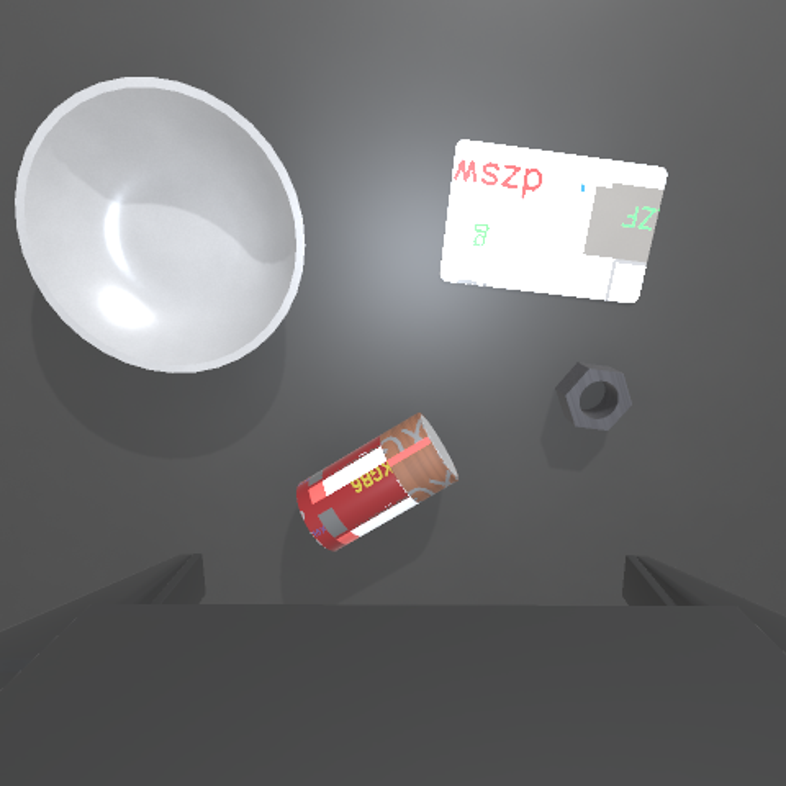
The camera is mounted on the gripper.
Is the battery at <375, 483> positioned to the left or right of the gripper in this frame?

Left.

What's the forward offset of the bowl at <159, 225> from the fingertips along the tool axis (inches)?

3 inches.

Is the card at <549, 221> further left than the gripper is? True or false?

False.

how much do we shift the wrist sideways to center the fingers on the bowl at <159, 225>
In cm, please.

Left 10 centimetres.

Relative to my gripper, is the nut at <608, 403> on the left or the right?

Right.

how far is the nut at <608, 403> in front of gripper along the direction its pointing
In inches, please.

4 inches.

